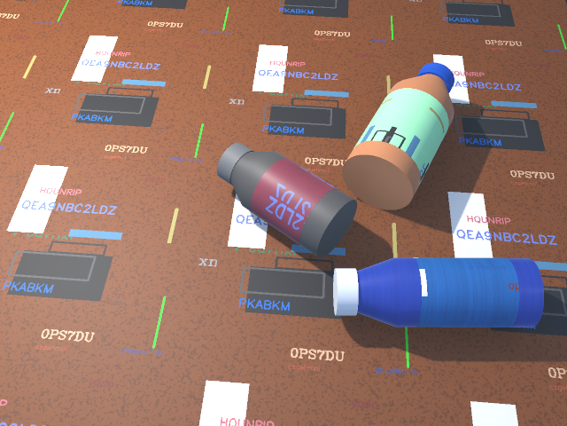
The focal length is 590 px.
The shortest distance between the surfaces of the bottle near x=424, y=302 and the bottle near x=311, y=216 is 2cm.
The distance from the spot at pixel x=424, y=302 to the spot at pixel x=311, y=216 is 9cm.
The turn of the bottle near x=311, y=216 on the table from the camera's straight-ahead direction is 52°.
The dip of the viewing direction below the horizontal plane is 54°.
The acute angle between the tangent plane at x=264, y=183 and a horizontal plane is 33°.
